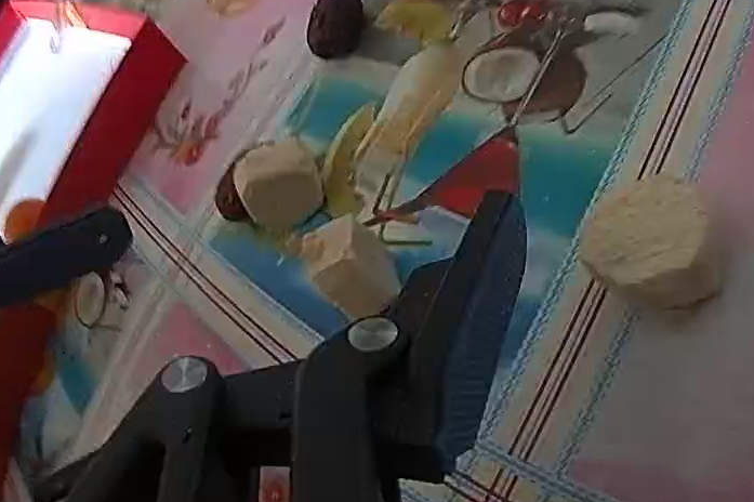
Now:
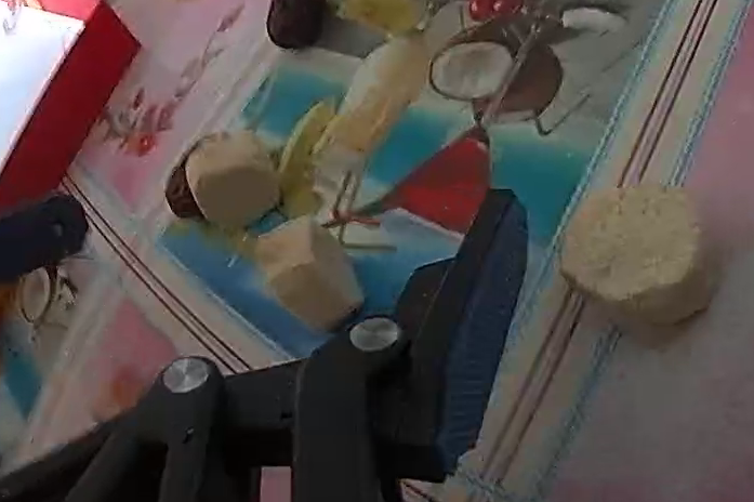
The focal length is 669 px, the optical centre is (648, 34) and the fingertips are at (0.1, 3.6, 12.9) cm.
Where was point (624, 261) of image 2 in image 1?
[637, 250]
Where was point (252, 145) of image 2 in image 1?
[297, 151]
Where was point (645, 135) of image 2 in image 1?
[662, 132]
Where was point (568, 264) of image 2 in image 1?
[588, 254]
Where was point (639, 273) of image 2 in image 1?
[650, 260]
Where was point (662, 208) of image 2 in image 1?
[673, 200]
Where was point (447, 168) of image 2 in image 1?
[479, 167]
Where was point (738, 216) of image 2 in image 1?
[748, 206]
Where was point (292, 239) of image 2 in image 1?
[334, 238]
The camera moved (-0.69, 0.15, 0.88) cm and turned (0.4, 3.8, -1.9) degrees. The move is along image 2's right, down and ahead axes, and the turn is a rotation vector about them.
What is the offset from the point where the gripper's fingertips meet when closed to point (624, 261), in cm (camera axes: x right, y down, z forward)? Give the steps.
In image 1: (637, 250)
Lens distortion: small
Without the rotation = (637, 250) rotated by (-0.4, -3.8, 1.9) degrees = (585, 255)
Shift in x = 585 − 624 = -39 px
Pixels from centre = 585 − 648 = -63 px
Depth = (focal length × move right − pixels from centre × move ahead) / shift = (669 × (-0.69) − (-63) × 0.88) / (-39) = (-461.61 − (-55.44)) / (-39) = -406.17 / (-39) = 10.4 cm
Right of the camera ≈ -0.4 cm
Down from the camera ≈ 3.7 cm
Offset = (right, down, depth) − fingertips = (-0.4, 3.7, 10.4) − (0.1, 3.6, 12.9) = (-0.5, 0.1, -2.5) cm
If I closed now, would that point be between the fingertips? yes
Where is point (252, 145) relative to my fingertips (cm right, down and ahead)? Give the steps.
In image 1: (297, 151)
Lens distortion: too large to triangulate
Estimated depth ≈ 15.1 cm
Right of the camera ≈ -10.4 cm
Down from the camera ≈ 2.9 cm
Offset = (right, down, depth) − fingertips = (-10.4, 2.9, 15.1) − (0.1, 3.6, 12.9) = (-10.5, -0.7, 2.2) cm
If I closed now, would that point be between the fingertips? no
